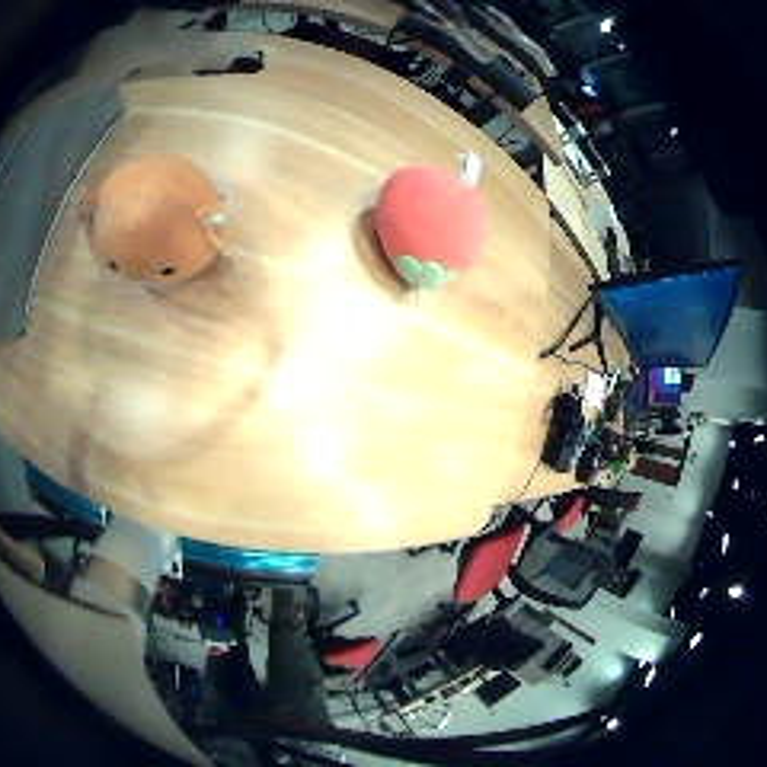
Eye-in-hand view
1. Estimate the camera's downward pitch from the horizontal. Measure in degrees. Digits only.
62
